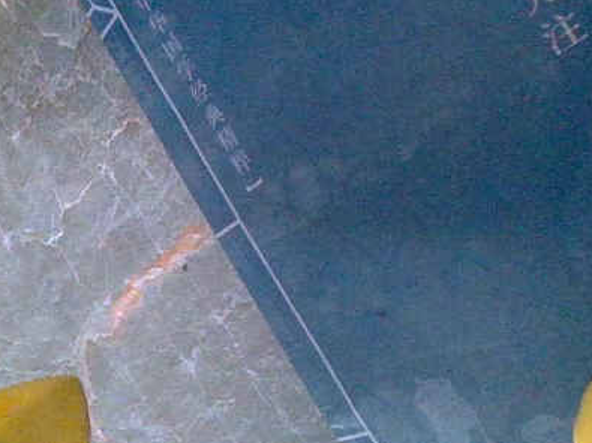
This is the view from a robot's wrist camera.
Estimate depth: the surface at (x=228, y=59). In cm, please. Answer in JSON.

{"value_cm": 11.4}

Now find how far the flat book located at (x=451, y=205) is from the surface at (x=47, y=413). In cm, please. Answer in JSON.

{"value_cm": 6.8}

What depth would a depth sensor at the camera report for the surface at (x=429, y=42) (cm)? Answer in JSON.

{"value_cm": 9.0}

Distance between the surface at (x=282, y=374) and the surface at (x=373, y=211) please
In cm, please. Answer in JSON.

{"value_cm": 5.3}

